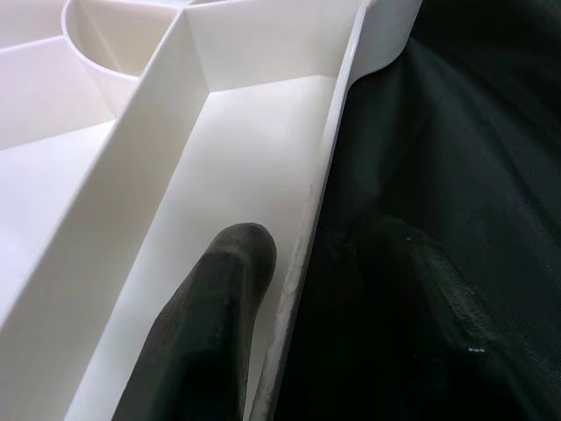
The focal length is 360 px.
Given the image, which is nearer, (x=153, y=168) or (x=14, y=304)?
(x=14, y=304)

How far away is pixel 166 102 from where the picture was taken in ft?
0.480

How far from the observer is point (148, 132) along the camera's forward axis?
0.440 ft

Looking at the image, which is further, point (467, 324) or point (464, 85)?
point (464, 85)

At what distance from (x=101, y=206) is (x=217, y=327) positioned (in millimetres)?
71

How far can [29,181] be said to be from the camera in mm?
162

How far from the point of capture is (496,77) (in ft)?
0.479

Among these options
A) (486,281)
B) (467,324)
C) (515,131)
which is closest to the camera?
(467,324)

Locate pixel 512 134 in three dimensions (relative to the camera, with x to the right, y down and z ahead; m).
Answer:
(0.085, -0.027, 0.131)

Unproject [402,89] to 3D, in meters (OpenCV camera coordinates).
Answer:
(0.051, -0.051, 0.152)

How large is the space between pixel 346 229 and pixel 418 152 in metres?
0.040

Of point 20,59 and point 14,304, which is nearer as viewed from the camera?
point 14,304

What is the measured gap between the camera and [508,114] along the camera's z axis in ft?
0.446

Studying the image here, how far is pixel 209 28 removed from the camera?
0.505ft

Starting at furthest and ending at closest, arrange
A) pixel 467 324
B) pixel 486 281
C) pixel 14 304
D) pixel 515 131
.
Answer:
pixel 515 131 → pixel 486 281 → pixel 14 304 → pixel 467 324

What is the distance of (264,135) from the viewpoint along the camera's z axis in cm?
15.4

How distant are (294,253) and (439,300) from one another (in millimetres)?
28

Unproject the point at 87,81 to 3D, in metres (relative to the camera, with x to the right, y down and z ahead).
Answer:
(-0.084, -0.055, 0.152)

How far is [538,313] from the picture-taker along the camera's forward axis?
9.8 cm

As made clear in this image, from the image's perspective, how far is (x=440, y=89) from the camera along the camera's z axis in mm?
147

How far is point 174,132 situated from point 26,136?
7.6 centimetres

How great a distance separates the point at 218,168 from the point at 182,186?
1.7cm
